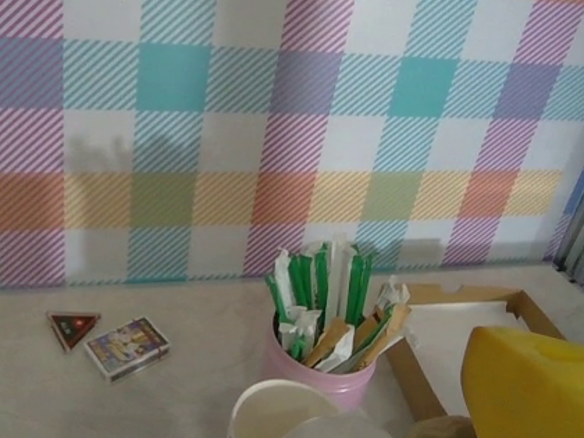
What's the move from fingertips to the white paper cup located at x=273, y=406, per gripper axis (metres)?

The arm brings its fingertips to the white paper cup located at x=273, y=406 by translating the gripper 0.048 m right, 0.298 m down and 0.230 m forward.

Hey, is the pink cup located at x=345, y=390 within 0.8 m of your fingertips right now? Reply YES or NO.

YES.

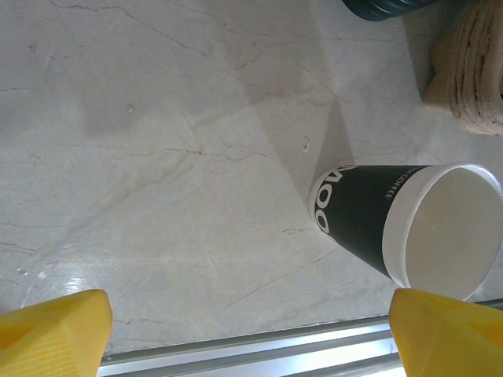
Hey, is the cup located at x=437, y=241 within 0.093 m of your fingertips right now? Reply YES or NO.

NO.

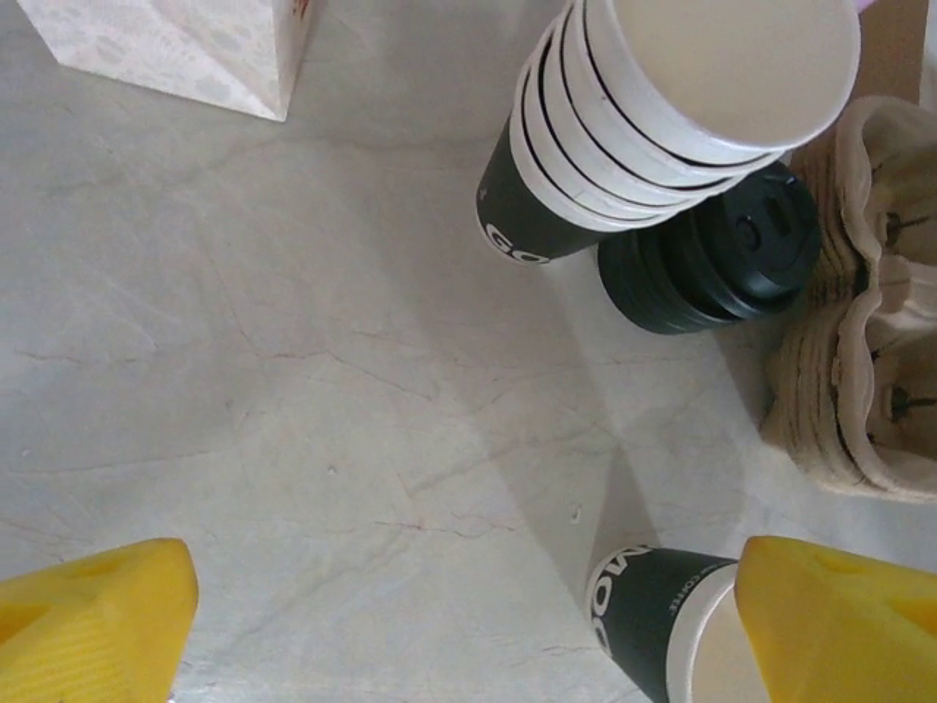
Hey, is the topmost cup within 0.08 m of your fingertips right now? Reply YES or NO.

NO.

